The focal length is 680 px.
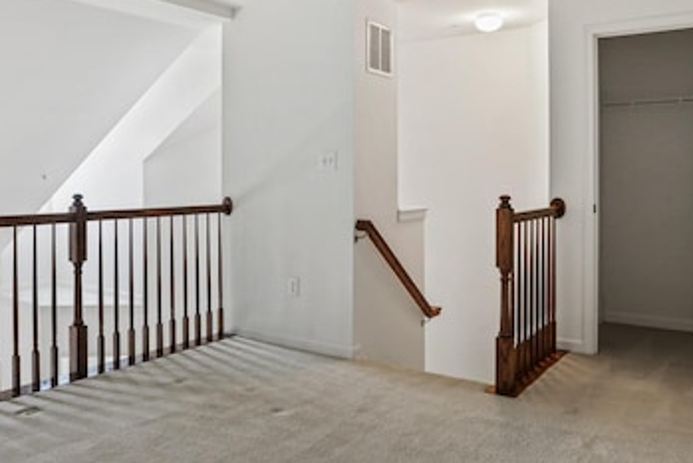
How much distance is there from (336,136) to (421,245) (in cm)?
158

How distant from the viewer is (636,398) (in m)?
3.71

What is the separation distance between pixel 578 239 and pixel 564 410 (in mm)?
1406

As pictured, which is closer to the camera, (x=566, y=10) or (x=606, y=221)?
(x=566, y=10)

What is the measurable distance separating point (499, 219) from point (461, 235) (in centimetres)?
247

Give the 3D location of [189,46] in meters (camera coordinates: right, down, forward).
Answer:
(-1.32, -1.56, 5.56)

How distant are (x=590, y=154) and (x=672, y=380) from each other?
1.43 m

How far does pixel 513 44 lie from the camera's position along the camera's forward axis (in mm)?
5707

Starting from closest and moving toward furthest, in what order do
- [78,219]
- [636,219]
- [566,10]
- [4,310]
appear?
[78,219] → [566,10] → [636,219] → [4,310]

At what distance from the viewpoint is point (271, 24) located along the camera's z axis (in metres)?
4.63

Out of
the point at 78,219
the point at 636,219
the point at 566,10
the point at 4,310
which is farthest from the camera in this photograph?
the point at 4,310

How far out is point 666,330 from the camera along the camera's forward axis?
5333mm

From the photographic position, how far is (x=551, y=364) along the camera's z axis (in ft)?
14.0

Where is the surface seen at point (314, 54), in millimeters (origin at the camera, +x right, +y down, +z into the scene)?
(-216, -1168, 4427)

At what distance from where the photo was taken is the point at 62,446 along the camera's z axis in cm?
289

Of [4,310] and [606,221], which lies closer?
[606,221]

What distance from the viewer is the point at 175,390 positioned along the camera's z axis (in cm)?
367

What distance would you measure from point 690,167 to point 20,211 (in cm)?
564

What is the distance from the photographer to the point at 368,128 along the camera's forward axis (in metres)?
4.48

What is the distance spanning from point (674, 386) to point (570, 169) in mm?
1431

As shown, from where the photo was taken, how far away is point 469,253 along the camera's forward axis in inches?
239

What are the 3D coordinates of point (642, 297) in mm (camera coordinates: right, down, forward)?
(2280, 494, 5541)

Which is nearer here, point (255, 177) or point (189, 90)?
point (255, 177)
